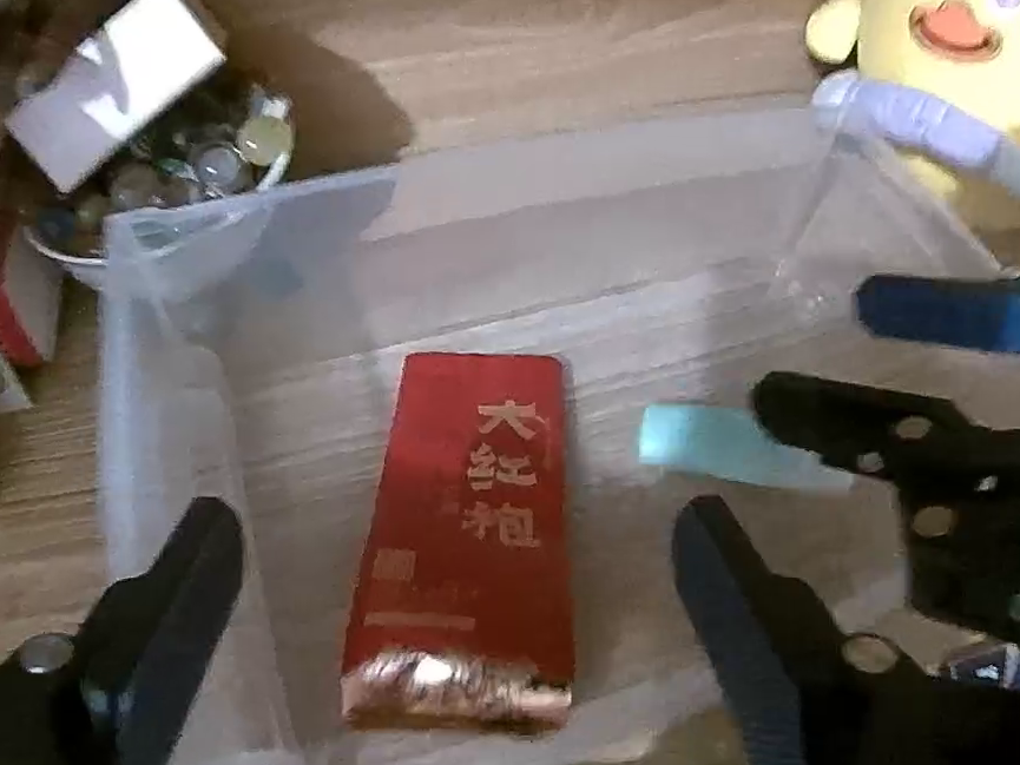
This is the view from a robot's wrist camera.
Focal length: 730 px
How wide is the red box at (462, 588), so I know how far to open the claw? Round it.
5 cm.

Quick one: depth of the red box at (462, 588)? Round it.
17 cm.

